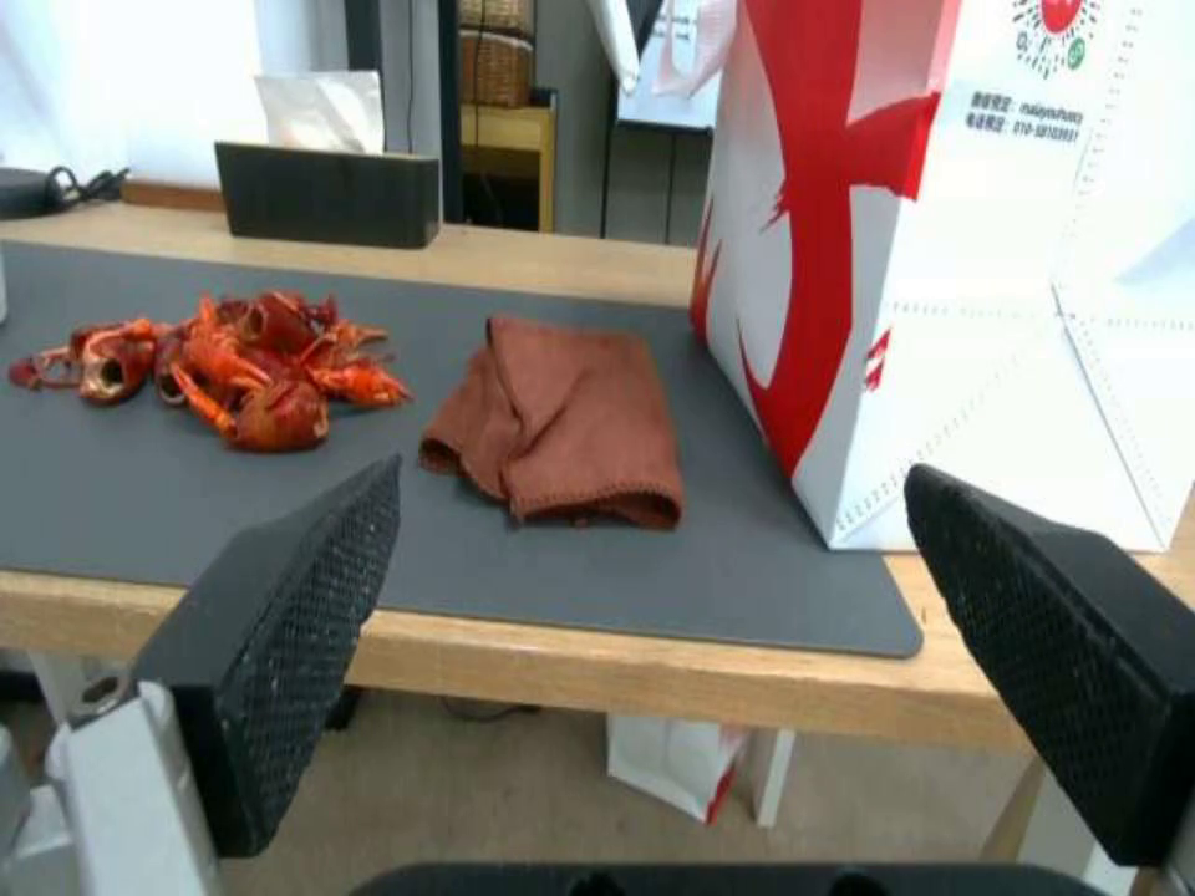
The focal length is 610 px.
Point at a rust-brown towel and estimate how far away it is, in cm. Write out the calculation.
Pixel: (560, 424)
Opposite edges: (434, 415), (675, 428)
Size in the image = √((675 − 434)² + (428 − 415)²) = 241 px
Actual size ≈ 13.8 cm
Depth = focal length × actual size / size in the image = 610 × 13.8 / 241 = 34.9 cm
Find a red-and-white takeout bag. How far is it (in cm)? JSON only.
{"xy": [947, 250], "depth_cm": 25.1}
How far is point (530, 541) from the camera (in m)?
0.285
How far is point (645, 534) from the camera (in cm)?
29.9
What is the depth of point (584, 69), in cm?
252.4
